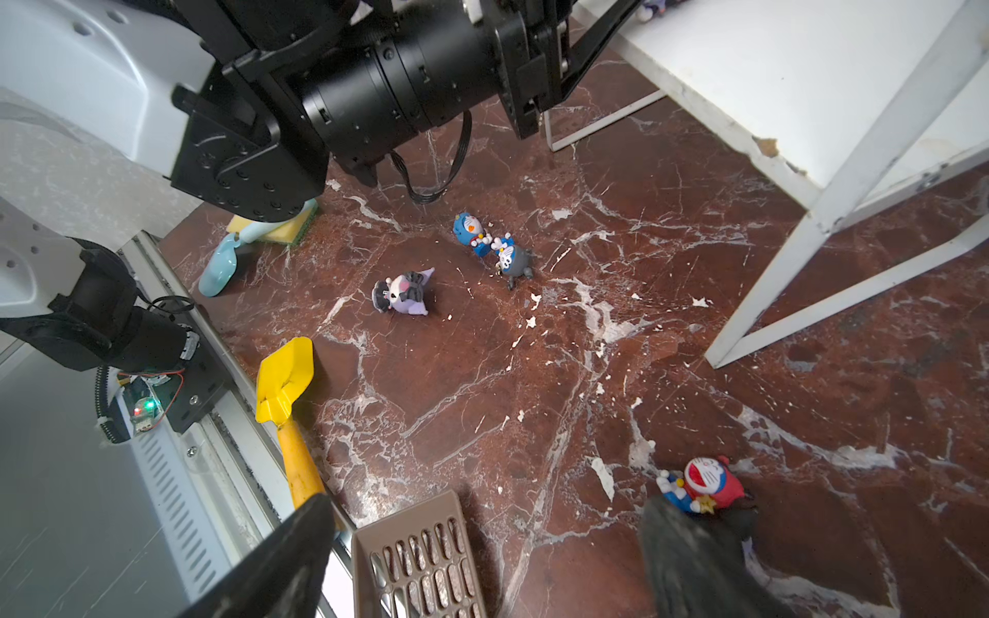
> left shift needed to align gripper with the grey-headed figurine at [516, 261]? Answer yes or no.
No
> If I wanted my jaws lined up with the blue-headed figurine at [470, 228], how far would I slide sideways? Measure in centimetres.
left 0.8
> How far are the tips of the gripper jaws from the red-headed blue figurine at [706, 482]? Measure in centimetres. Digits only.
19.4
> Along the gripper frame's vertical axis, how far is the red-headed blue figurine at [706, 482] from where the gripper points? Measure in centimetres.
down 10.0
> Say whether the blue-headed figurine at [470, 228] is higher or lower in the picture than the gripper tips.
Higher
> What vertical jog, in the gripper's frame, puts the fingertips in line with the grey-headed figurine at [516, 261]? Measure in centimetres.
down 2.2
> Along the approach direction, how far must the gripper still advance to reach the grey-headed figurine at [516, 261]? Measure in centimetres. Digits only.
25.5
